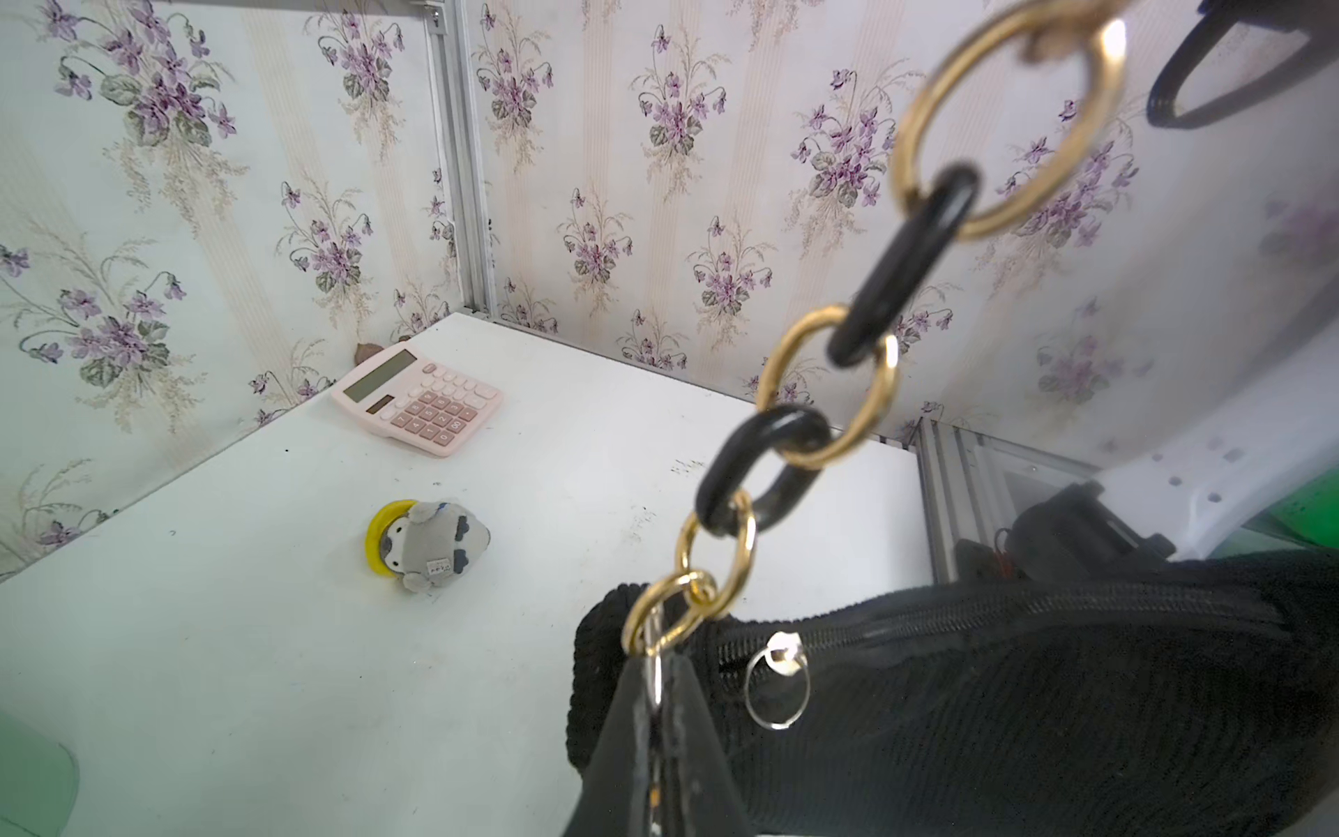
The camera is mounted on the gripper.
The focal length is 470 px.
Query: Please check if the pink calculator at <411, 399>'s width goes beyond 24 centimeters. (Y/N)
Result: N
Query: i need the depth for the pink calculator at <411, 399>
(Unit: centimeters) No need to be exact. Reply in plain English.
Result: Along the camera's viewing axis, the pink calculator at <411, 399> is 54 centimeters out.
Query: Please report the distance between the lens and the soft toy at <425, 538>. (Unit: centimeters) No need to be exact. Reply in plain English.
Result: The depth of the soft toy at <425, 538> is 36 centimeters.
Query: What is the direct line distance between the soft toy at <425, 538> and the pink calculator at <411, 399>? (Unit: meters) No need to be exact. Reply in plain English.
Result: From the soft toy at <425, 538> to the pink calculator at <411, 399> it is 0.23 meters.
